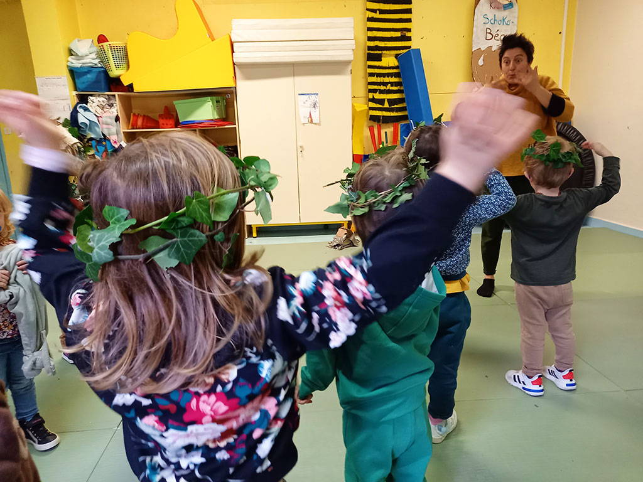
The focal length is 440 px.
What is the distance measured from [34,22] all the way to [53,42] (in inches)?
10.0

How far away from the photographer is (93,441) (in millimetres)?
1772

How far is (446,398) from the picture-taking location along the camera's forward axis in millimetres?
1651

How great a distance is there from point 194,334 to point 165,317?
0.17ft

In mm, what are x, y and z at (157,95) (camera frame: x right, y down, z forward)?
(-1933, -1725, 5219)

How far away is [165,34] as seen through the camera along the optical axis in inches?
206

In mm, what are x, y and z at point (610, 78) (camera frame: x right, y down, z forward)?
(3178, -1795, 4863)

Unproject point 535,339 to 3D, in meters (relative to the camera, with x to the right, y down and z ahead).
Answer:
(0.96, 0.44, 1.98)

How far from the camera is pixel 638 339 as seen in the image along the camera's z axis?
2.41m

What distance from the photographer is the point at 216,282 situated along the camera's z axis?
0.68 metres

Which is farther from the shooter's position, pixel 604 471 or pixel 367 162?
pixel 604 471

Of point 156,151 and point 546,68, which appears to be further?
point 546,68

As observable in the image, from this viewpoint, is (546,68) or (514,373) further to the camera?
(546,68)

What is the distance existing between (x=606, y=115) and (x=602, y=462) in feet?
15.1

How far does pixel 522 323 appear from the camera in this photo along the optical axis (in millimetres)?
2029

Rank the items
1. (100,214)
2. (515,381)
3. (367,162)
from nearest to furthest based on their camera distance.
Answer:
1. (100,214)
2. (367,162)
3. (515,381)

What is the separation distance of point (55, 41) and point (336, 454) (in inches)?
197

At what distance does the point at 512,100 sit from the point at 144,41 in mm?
5005

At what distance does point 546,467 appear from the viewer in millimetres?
1551

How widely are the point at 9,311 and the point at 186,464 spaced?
4.25ft

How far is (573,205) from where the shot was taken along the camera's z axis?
6.22 ft

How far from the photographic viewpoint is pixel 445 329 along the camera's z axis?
1.57m

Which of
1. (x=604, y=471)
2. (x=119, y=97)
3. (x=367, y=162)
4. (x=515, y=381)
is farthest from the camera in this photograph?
(x=119, y=97)
